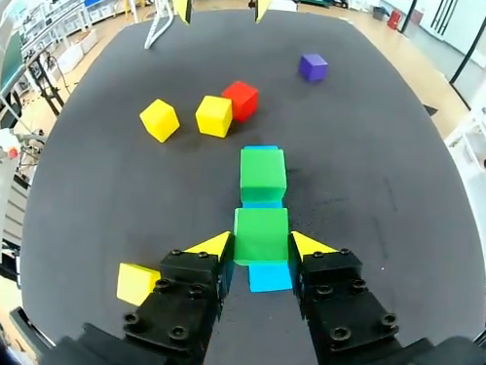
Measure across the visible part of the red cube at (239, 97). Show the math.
Actual size ≈ 4.3 cm
Edges: (229, 85), (253, 114)
Size in pixels = √((253 - 229)² + (114 - 85)²) = 38 px
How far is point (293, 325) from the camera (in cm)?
12.8
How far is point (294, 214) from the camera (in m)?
0.182
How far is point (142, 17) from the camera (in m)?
2.282
